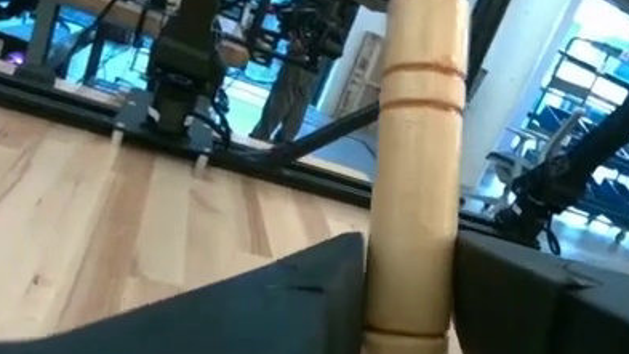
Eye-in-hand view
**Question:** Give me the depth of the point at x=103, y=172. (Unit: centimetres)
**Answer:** About 58.3 centimetres

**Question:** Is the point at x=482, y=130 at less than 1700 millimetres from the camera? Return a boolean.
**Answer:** False

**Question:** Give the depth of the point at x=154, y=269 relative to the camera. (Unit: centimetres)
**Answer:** About 44.8 centimetres

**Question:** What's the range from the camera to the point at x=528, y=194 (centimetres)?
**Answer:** About 85.0 centimetres

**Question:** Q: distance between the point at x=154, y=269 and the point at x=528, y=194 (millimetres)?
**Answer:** About 641 millimetres

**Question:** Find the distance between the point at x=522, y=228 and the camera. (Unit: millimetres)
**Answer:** About 865 millimetres

